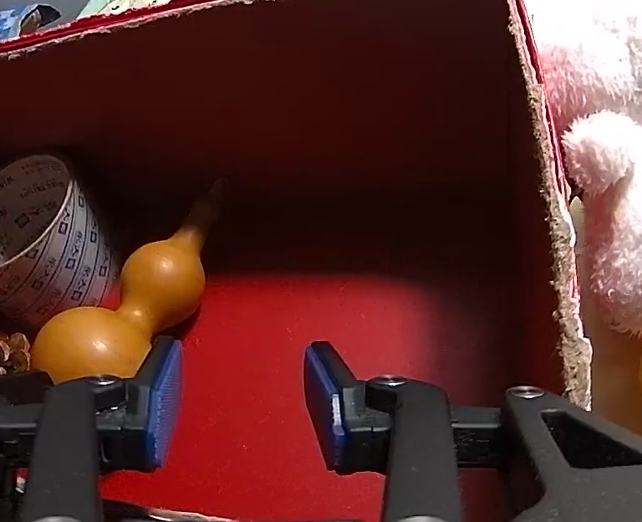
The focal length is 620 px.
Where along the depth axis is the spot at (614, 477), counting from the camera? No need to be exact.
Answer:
Close to 7 cm.
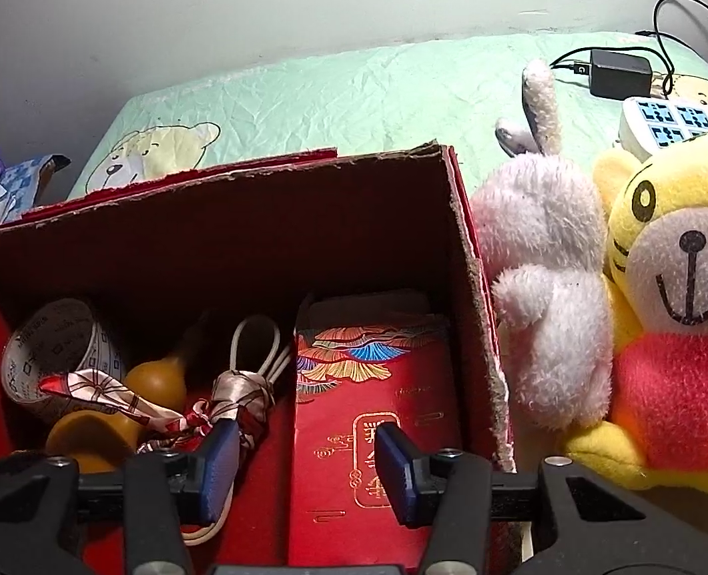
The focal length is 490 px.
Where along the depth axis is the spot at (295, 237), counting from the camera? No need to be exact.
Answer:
Close to 26 cm.
